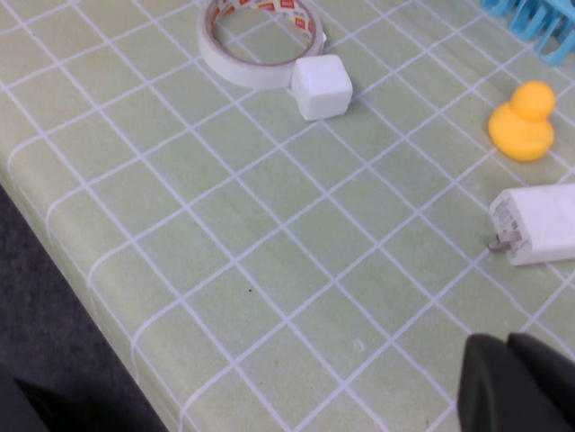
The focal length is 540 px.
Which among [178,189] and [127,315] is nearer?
[127,315]

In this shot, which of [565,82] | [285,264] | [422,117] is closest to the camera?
[285,264]

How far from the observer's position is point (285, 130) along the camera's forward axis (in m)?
0.395

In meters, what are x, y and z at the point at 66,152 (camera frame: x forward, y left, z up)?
(0.361, 0.142, 0.046)

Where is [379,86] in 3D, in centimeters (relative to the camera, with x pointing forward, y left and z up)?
(42.7, -7.8, 10.6)

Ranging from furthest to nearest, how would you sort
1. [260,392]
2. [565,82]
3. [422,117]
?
[565,82]
[422,117]
[260,392]

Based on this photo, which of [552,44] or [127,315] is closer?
[127,315]

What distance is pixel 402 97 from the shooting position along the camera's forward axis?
425 millimetres

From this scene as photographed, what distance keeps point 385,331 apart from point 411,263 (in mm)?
52

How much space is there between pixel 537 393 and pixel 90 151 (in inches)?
13.07

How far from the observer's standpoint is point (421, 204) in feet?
1.240

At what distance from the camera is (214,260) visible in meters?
0.336

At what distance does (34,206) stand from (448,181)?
282 millimetres

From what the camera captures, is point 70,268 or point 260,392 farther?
point 70,268

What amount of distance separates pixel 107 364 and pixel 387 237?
2.891 feet

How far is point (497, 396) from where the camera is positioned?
0.087 meters

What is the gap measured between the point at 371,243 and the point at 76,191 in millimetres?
193

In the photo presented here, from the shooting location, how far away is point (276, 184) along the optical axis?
0.371 meters

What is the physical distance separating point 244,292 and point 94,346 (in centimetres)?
87.7

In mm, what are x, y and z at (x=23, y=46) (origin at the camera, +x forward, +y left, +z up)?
(399, 187, 129)

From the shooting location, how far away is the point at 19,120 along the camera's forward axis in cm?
36.9

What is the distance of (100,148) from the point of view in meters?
0.367

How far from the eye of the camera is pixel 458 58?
0.455m
